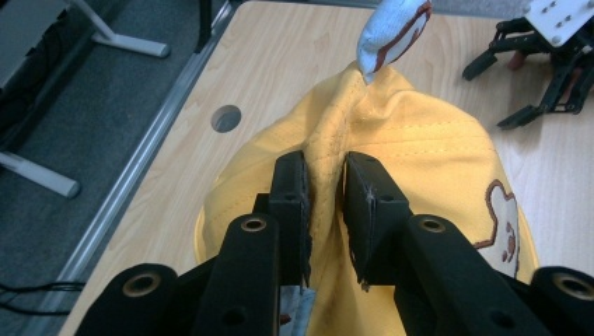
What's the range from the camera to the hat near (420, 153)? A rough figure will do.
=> 12 centimetres.
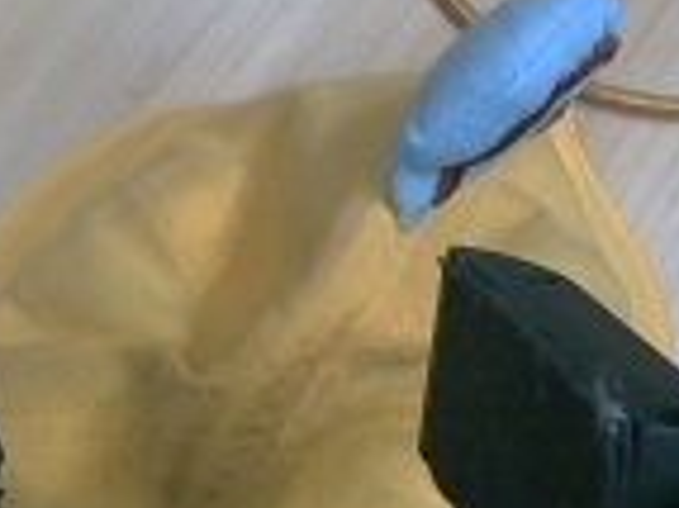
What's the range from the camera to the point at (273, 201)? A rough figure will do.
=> 19 centimetres.
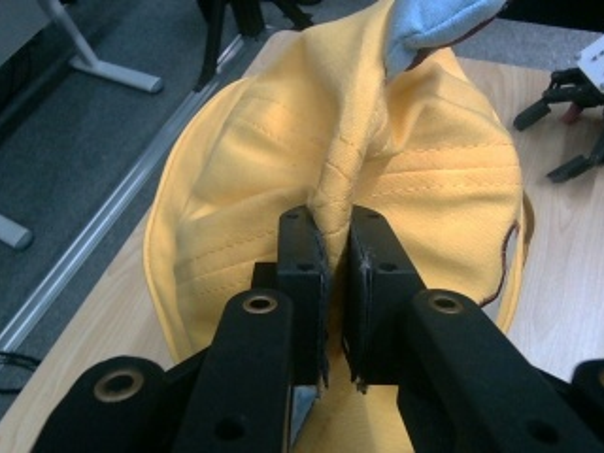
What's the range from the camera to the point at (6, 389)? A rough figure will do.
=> 107 centimetres.
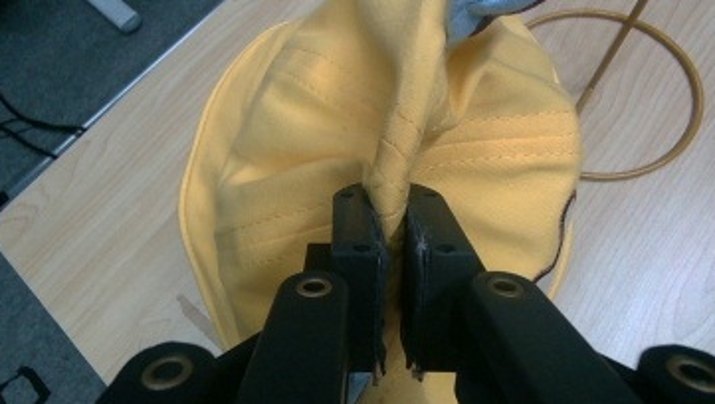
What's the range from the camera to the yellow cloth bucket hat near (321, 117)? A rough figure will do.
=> 14 centimetres.
